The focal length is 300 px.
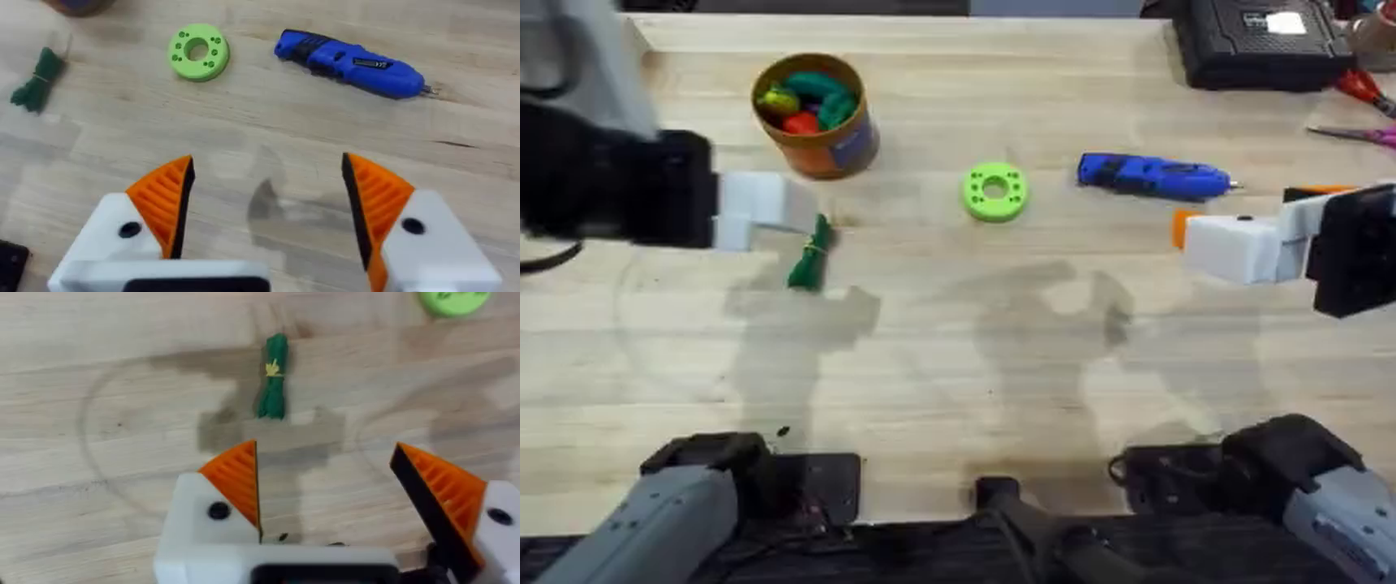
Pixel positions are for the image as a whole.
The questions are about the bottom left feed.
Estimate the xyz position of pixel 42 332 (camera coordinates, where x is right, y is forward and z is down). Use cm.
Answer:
(-24.2, 33.3, -12.2)

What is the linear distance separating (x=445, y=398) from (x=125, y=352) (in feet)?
1.372

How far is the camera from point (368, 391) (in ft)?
1.279

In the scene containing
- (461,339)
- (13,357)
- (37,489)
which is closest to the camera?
(13,357)

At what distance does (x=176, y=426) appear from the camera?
368 millimetres

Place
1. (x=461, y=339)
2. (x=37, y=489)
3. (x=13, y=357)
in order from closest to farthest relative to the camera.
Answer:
(x=13, y=357) < (x=37, y=489) < (x=461, y=339)

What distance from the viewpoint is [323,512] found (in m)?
0.415

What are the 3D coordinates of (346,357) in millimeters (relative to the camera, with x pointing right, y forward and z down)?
(114, 379, -107)

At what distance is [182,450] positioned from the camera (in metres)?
0.374

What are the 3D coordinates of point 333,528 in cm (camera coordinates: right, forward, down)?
(10.7, 42.2, 12.5)

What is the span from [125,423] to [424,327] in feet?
1.316

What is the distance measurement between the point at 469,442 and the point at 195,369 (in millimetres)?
393

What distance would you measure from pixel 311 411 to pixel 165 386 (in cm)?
18.6

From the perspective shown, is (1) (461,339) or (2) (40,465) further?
(1) (461,339)

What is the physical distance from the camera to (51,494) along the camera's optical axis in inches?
14.41

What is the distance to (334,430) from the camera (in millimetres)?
394

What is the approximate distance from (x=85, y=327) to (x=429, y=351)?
1.398 feet

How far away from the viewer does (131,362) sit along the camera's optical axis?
34.9cm

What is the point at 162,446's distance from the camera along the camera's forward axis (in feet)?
1.216

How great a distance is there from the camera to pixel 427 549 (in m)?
0.448

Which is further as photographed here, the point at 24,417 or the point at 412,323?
the point at 412,323

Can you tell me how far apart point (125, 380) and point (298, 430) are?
22.2 centimetres

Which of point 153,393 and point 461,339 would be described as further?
point 461,339
